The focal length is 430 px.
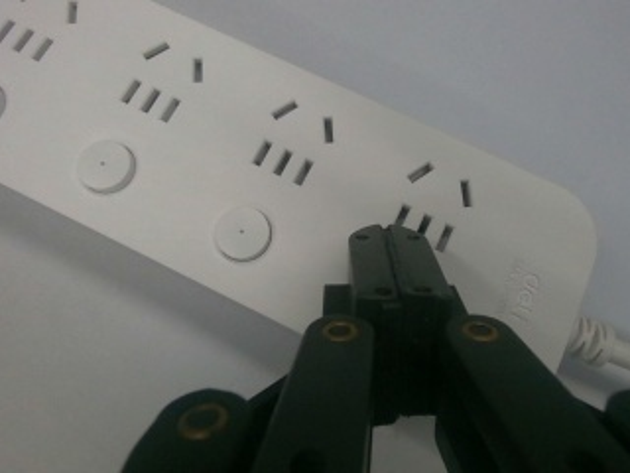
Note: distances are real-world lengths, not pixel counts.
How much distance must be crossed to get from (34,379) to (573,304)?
160 mm

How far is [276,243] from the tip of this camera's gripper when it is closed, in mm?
25

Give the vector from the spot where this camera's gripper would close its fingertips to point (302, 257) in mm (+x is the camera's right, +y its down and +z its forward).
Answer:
(-18, -1, 1)

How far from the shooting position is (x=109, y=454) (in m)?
0.133

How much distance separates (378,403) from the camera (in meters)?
0.077

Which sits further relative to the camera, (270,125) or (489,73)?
(489,73)

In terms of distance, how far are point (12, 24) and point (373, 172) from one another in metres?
0.114

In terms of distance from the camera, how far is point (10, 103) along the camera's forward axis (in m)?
0.124

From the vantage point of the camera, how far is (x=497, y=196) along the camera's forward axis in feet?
0.375

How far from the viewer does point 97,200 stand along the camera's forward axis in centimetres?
11.7

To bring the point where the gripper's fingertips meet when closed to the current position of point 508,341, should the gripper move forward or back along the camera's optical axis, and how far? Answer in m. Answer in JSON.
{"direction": "back", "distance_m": 0.045}

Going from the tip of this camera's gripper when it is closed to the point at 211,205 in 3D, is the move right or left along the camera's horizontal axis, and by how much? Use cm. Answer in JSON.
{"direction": "left", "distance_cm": 4.2}

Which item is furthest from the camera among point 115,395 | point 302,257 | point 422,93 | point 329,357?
point 422,93

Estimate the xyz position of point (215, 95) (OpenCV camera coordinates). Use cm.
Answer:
(-2.8, -4.0, 12.3)

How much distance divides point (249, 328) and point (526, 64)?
142 millimetres

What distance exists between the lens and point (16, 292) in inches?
5.65

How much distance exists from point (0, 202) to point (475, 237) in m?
0.154

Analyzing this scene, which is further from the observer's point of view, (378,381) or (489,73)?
(489,73)

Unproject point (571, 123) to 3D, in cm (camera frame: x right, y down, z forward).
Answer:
(9.6, -4.2, 15.4)

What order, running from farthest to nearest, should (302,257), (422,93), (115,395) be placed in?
(422,93) > (115,395) > (302,257)

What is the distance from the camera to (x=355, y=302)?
0.245ft

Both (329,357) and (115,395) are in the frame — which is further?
(115,395)

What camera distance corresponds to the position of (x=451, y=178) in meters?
0.116

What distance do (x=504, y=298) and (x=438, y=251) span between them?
0.069 ft

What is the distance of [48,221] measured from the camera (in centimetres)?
14.8

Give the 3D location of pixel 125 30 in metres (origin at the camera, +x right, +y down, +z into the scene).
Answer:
(-0.055, -0.060, 0.128)
